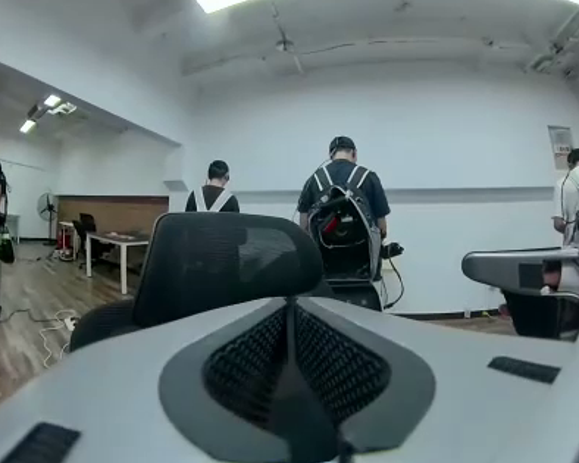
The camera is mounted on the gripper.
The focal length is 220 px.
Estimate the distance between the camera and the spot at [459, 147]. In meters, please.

2.0 m

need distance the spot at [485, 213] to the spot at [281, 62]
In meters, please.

3.1 m

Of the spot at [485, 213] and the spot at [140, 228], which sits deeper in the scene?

the spot at [140, 228]

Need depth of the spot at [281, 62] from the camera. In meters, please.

2.4 m

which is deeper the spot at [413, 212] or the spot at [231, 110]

the spot at [231, 110]

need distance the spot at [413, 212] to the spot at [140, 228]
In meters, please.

3.9 m

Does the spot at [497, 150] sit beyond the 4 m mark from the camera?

no

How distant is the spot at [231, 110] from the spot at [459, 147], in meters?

3.0 m

